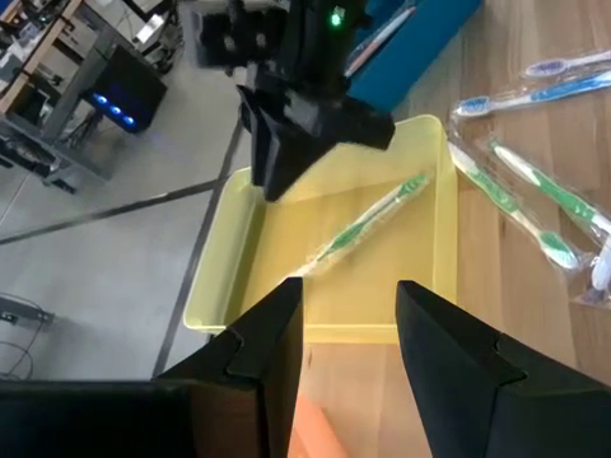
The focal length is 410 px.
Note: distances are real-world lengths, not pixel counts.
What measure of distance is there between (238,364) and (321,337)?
317mm

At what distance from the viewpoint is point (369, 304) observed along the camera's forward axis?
38.0 centimetres

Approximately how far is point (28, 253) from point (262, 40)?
13.835 ft

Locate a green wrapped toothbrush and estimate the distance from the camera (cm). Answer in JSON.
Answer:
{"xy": [371, 224], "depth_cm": 41.5}

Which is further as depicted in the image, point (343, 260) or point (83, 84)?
point (83, 84)

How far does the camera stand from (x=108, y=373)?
2.131m

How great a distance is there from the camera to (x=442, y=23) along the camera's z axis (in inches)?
18.77

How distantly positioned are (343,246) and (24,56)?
12.328ft

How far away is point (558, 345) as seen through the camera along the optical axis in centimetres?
27.4

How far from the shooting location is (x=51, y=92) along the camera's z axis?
326.7 centimetres

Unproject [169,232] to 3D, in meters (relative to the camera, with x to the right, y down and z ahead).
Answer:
(-0.814, 0.021, 2.503)

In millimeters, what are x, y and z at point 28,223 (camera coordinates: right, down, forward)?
(-2698, -54, 4066)

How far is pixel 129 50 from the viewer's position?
3400 mm

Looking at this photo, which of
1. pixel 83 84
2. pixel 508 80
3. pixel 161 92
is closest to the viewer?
pixel 508 80

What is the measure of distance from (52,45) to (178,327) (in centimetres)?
277.9

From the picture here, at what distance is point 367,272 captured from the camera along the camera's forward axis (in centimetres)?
39.9

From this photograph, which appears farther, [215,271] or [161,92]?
[161,92]

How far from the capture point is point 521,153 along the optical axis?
364 mm
